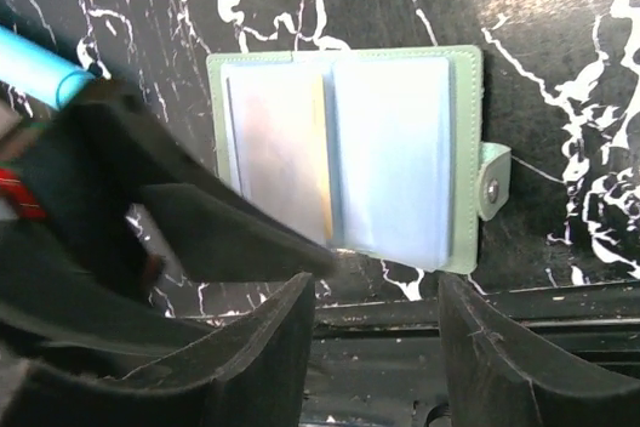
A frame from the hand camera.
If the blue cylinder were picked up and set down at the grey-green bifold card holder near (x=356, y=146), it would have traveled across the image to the right.
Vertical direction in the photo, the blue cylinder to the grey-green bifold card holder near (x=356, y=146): down.
